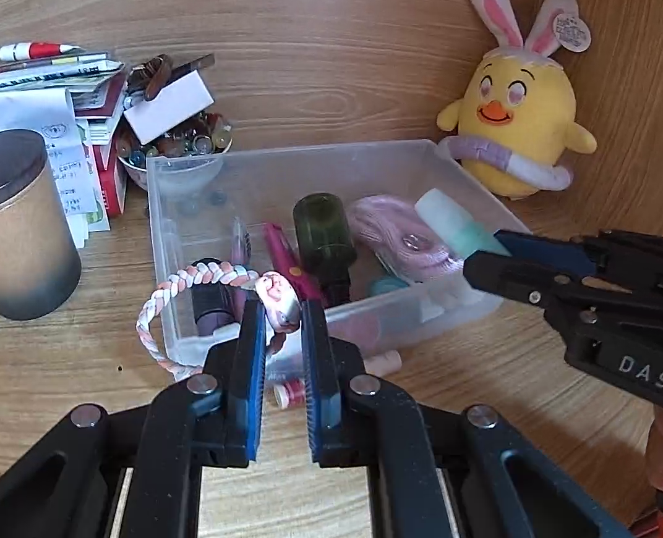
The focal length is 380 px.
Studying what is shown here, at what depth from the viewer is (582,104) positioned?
0.363m

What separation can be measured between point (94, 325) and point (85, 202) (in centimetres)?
10.7

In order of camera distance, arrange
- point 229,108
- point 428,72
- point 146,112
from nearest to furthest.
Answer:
point 146,112, point 229,108, point 428,72

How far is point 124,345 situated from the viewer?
0.220 meters

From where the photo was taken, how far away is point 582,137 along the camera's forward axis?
0.313m

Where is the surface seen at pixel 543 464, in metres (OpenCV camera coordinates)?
(0.039, 0.037, 0.055)

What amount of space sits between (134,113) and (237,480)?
0.273 m

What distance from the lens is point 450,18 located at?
36.3cm

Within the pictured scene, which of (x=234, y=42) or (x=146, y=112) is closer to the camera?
(x=146, y=112)

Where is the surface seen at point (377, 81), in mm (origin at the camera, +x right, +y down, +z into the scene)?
(57, -212, 397)

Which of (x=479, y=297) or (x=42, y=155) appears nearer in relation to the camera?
(x=42, y=155)

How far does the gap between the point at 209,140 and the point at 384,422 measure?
0.295 meters

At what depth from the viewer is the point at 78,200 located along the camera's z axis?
0.834 ft

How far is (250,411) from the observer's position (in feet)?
0.238

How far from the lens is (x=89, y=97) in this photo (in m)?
0.216

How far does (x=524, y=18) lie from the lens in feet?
1.260

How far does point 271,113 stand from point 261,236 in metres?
0.154
